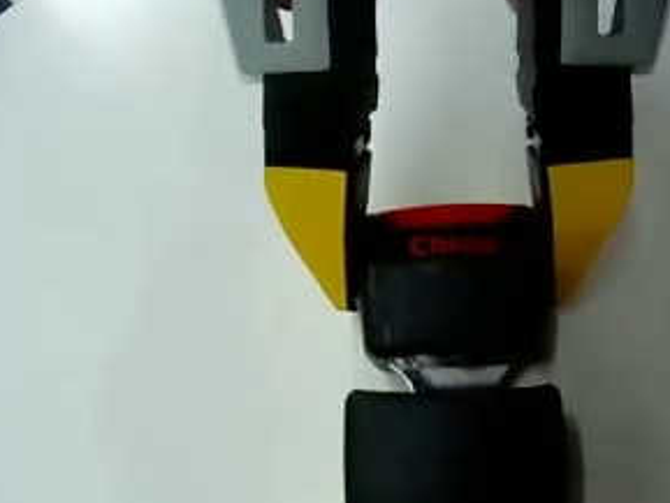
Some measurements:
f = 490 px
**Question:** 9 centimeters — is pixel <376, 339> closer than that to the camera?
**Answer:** No

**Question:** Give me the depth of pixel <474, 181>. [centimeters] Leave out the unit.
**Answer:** 16.4

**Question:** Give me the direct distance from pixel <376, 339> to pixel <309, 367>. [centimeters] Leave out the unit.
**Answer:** 3.2

